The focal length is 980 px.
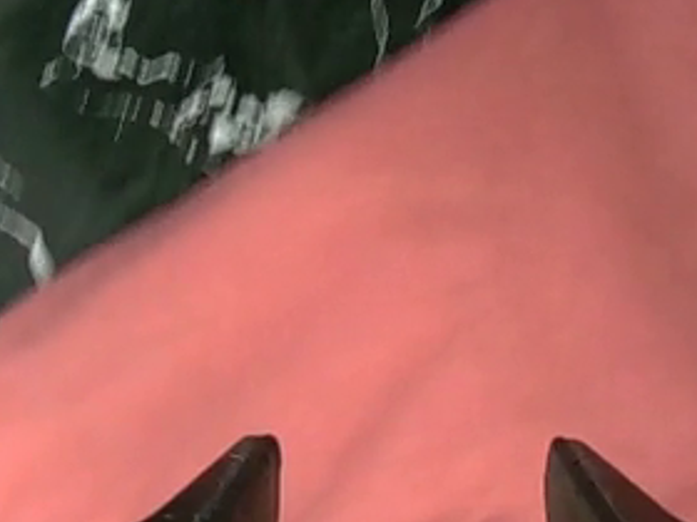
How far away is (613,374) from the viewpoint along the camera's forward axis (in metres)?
0.23

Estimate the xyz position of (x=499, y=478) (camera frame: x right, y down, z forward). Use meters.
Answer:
(0.040, 0.059, 0.257)

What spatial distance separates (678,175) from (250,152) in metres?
0.10

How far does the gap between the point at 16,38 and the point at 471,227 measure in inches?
4.85

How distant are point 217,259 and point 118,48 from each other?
5.7 cm

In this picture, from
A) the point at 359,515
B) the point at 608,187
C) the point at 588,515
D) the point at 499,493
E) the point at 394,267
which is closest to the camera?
the point at 588,515

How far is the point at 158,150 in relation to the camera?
25.1 cm

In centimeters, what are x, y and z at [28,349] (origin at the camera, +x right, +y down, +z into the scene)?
(-9.5, 2.7, 29.6)

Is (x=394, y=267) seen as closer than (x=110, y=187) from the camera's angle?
Yes

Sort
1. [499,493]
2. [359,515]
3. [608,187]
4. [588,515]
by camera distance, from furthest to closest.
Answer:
[359,515]
[499,493]
[608,187]
[588,515]

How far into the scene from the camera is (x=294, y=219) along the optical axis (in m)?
0.24

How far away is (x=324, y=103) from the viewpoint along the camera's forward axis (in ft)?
0.75

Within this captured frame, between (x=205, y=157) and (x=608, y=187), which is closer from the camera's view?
(x=608, y=187)

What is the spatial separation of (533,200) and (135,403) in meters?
0.14

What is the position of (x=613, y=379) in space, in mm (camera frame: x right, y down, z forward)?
(64, 29, 231)

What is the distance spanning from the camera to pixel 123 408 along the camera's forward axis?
0.965 ft

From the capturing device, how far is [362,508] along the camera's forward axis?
0.28m

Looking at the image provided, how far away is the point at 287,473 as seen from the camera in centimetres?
28.4

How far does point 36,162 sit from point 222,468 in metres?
0.16

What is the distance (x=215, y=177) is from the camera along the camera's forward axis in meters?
0.25

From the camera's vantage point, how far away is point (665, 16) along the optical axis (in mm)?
192

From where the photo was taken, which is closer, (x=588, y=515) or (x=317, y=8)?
(x=588, y=515)
